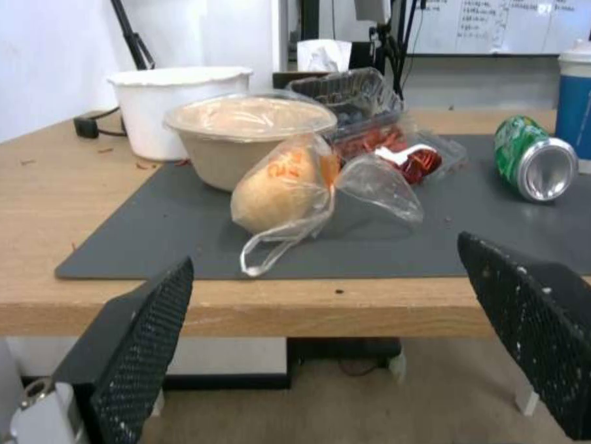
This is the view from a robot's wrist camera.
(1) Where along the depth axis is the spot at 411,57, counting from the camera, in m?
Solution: 2.521 meters
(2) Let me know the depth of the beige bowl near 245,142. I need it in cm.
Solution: 32.0 centimeters
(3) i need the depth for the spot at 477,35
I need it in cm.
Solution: 239.7 centimeters
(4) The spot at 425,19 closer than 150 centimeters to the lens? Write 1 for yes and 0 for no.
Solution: 0
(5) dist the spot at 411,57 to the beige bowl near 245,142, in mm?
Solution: 2572 millimeters
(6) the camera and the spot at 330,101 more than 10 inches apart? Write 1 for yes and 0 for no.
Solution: 1
